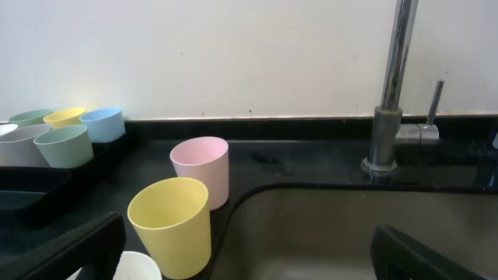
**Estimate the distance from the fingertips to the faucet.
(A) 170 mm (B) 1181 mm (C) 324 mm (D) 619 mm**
(C)

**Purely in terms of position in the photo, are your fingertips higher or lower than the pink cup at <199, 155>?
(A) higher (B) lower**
(B)

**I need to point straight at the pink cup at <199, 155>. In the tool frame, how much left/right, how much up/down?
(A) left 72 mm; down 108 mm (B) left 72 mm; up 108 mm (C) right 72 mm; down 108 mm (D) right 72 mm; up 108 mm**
(A)

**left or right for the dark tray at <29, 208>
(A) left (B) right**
(A)

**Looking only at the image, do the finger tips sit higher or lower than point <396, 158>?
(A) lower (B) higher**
(A)

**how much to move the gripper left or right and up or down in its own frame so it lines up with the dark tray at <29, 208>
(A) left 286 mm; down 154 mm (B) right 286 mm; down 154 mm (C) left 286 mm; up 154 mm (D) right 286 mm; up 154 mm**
(A)

